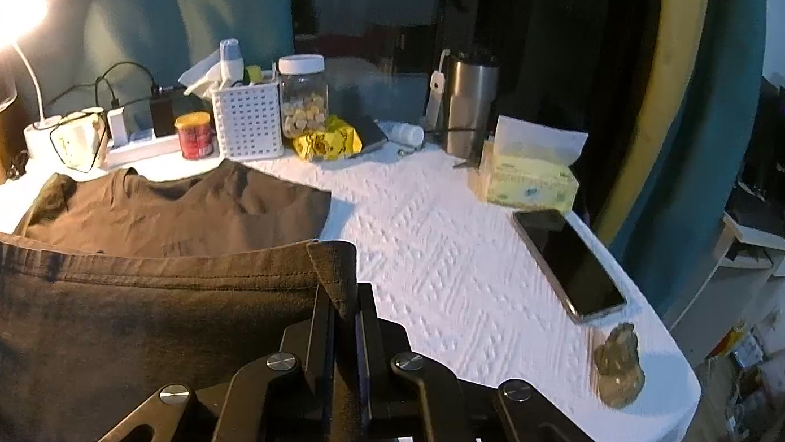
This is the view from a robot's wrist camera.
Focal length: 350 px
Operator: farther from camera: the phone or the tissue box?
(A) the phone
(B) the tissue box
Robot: B
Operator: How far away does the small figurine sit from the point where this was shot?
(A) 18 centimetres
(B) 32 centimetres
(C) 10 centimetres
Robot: A
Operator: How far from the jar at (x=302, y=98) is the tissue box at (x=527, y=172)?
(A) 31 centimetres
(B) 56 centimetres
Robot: A
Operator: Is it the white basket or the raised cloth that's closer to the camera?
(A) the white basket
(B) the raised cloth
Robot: B
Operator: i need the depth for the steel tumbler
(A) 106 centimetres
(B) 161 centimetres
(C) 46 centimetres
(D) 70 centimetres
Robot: C
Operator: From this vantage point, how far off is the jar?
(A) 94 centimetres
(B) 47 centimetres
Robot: B
